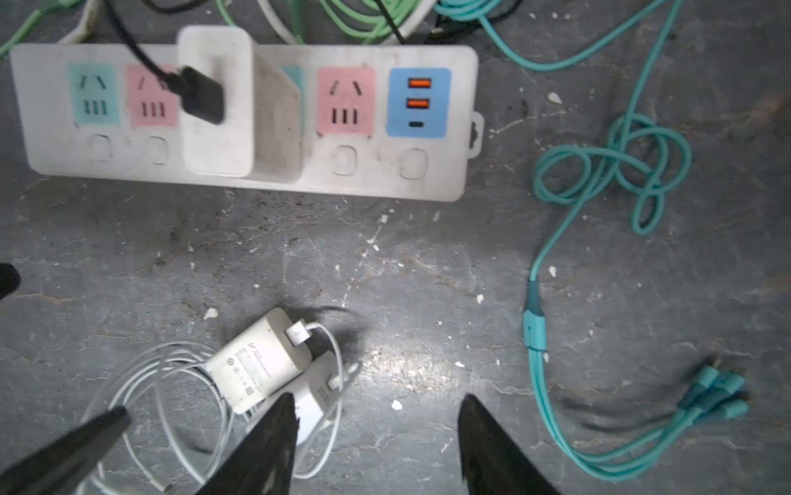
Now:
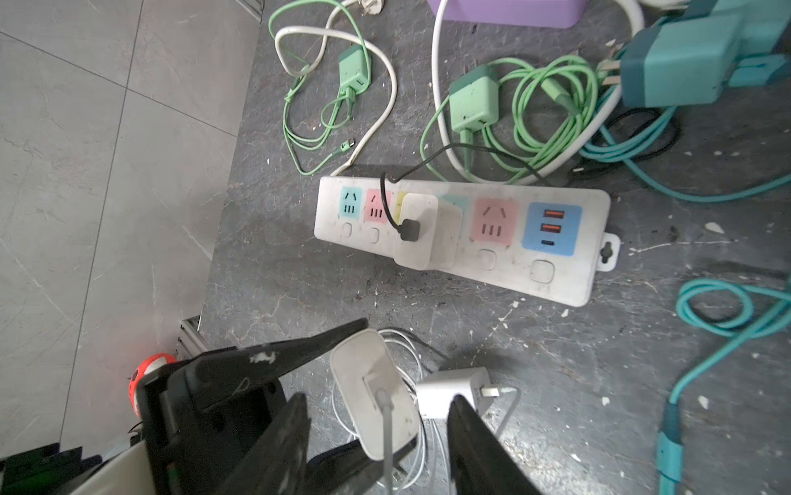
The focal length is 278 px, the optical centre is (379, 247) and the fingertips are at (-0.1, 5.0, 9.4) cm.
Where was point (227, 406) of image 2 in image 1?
out of view
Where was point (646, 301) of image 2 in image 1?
[506, 186]
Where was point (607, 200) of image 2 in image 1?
[475, 60]
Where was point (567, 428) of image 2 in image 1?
[449, 339]
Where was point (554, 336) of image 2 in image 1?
[428, 246]
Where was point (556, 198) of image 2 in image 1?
[421, 60]
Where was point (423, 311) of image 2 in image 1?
[269, 256]
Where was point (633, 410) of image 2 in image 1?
[502, 298]
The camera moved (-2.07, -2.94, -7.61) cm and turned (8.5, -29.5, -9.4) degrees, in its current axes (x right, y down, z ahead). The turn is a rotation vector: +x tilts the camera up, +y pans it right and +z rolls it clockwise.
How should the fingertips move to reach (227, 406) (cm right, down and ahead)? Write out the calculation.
In image 1: out of view, so can't triangulate
Estimated depth ≈ 13.5 cm
Right of the camera ≈ -7.4 cm
Down from the camera ≈ 7.2 cm
Offset = (right, down, depth) - fingertips = (-7.4, 7.2, 13.5) - (-0.1, 5.0, 9.4) = (-7.3, 2.2, 4.1) cm
Between the fingers? no
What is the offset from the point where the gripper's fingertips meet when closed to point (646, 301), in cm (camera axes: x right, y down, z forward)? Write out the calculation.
In image 1: (506, 186)
Lens distortion: small
With the camera's turn undone = (506, 186) rotated by (-8.5, 29.5, 9.4) degrees = (766, 256)
Parallax in x = 766 - 646 = 120 px
Pixels from centre = 766 - 379 = 387 px
Depth = (focal length × move right - pixels from centre × move ahead) / parallax = (278 × (-2.07) - 387 × (-7.61)) / 120 = (-575.46 - (-2945.07)) / 120 = 2369.61 / 120 = 19.7 cm
Right of the camera ≈ 19.1 cm
Down from the camera ≈ 3.6 cm
Offset = (right, down, depth) - fingertips = (19.1, 3.6, 19.7) - (-0.1, 5.0, 9.4) = (19.2, -1.4, 10.3) cm
Between the fingers? no
